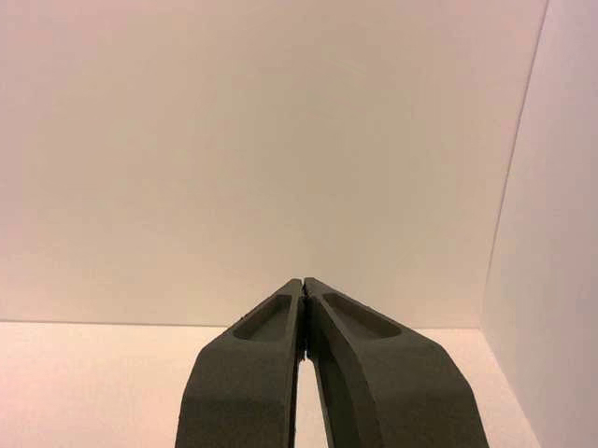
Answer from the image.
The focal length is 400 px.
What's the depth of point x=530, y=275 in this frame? 46.9 cm.
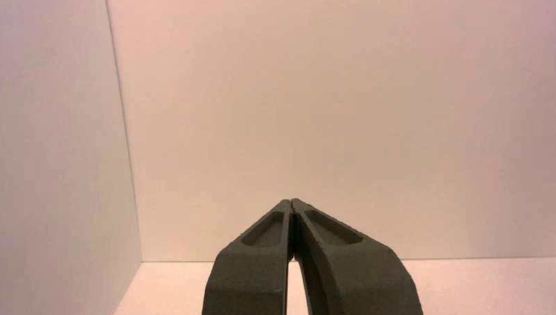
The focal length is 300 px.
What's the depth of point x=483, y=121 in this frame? 51.3 cm.
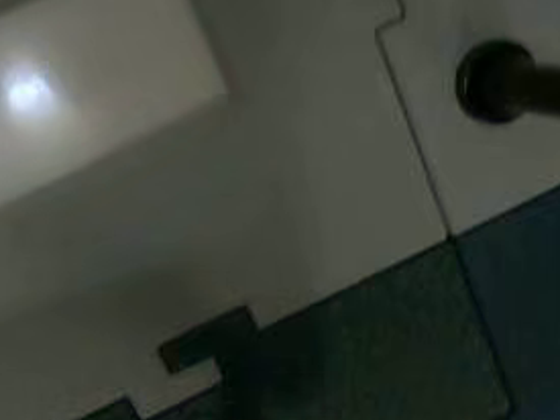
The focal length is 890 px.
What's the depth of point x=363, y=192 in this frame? 15.2 cm.
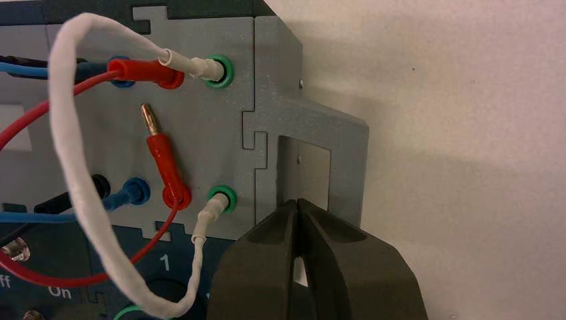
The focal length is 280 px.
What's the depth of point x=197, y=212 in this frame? 13.6 cm.
